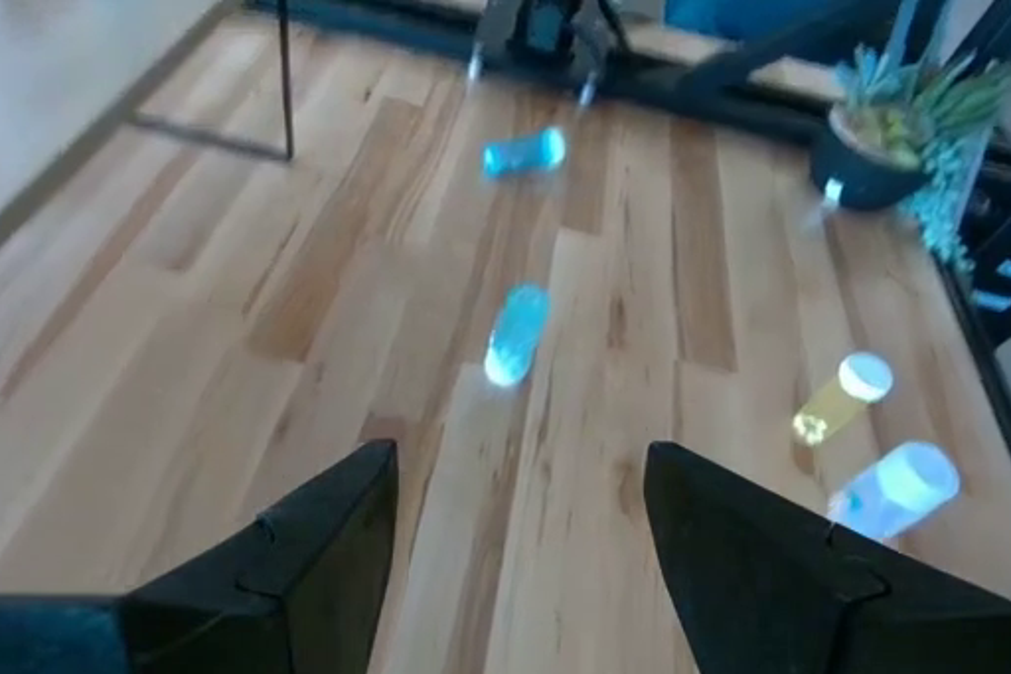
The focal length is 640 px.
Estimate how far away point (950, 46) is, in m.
0.519
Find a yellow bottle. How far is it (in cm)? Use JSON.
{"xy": [859, 384], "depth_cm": 34.5}
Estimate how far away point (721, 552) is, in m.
0.081
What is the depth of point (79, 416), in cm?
32.3
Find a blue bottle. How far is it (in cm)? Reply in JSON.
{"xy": [532, 151], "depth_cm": 50.2}
